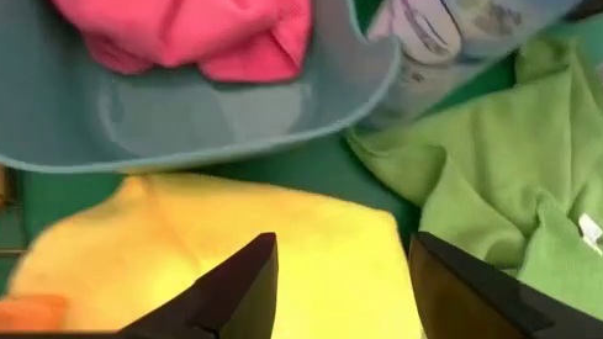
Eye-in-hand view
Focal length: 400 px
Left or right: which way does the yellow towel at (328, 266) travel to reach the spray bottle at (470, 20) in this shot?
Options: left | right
right

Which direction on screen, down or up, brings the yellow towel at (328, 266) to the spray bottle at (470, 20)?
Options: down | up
up

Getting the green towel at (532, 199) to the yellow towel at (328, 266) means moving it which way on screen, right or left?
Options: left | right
left

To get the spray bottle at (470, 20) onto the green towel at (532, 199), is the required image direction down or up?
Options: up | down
down

